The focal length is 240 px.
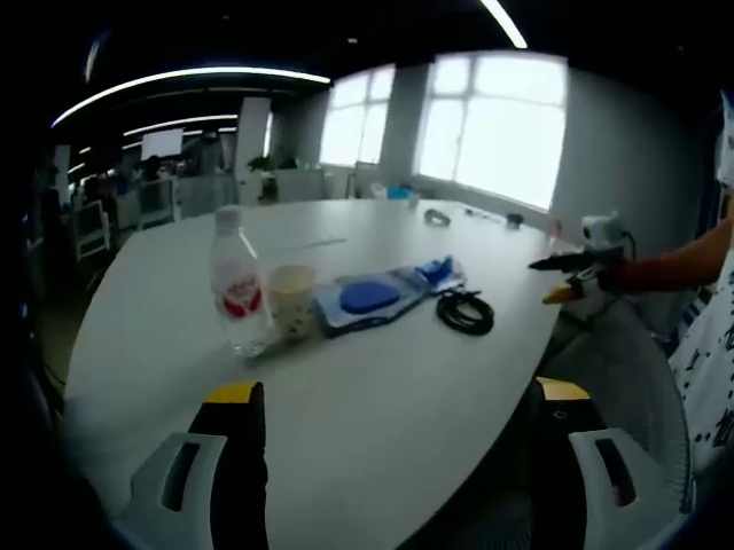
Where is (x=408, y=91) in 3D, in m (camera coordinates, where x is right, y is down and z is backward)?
(0.253, -2.532, -2.513)

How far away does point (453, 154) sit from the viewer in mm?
2470

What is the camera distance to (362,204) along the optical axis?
1.234m

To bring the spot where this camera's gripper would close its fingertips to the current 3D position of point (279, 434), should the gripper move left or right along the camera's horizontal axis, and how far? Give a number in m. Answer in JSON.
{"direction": "left", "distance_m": 0.103}

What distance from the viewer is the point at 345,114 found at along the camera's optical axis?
3388 millimetres

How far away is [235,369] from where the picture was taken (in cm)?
23.6

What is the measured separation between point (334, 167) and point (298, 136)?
1630 millimetres

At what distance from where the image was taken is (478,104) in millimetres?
2046

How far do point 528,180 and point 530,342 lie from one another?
226.0 centimetres

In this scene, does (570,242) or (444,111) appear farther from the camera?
(444,111)

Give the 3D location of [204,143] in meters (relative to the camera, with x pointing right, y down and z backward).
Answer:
(-1.985, -1.473, -1.722)

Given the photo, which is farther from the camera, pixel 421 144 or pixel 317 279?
pixel 421 144

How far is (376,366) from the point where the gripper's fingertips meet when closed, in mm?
174

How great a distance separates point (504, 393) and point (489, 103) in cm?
284.4

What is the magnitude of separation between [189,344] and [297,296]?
0.185 meters

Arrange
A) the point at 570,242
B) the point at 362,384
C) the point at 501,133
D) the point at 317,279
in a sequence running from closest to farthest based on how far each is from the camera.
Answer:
the point at 362,384, the point at 317,279, the point at 570,242, the point at 501,133

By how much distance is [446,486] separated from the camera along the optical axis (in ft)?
0.512

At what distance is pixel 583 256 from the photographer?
1.093ft

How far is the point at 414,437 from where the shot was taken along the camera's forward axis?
0.205 metres

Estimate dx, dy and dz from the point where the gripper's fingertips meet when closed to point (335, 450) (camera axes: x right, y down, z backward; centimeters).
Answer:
(-4.7, 10.5, -5.6)

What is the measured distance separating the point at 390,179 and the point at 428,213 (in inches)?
89.38

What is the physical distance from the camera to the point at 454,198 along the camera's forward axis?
2.593 metres

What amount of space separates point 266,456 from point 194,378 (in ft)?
0.449

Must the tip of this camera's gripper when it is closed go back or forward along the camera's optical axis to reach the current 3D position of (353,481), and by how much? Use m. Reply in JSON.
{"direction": "forward", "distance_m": 0.030}

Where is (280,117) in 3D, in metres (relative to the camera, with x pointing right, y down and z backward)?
(-2.665, -3.986, -4.499)

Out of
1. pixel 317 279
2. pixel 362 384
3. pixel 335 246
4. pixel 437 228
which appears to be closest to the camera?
pixel 362 384

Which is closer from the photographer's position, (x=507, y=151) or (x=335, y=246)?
(x=335, y=246)
